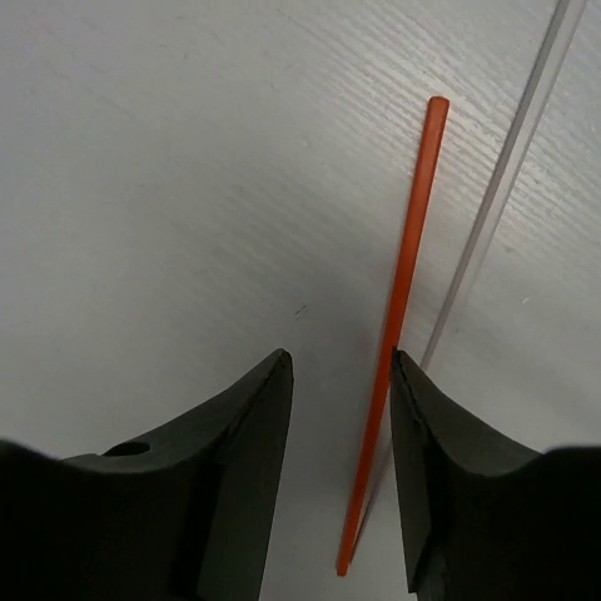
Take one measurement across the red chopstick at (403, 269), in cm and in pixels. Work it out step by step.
Real span ≈ 18.9 cm
Edges: (339, 573), (440, 97)
Apparent span = √((440 − 339)² + (573 − 97)²) = 487 px
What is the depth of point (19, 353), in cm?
19.1
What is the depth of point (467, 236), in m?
0.173
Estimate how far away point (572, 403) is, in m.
0.185
